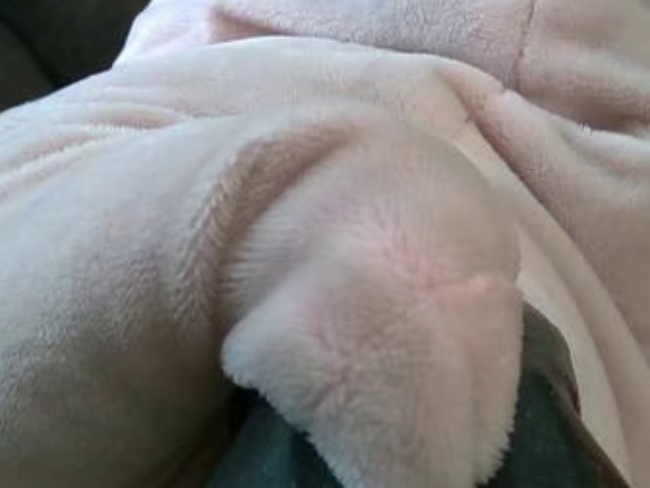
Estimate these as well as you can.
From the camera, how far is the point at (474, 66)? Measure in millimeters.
128 millimeters
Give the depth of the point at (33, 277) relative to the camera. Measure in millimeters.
71 millimeters
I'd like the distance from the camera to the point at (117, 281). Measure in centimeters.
6.7 centimeters
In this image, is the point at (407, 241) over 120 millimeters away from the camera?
Nope
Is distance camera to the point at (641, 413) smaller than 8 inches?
Yep
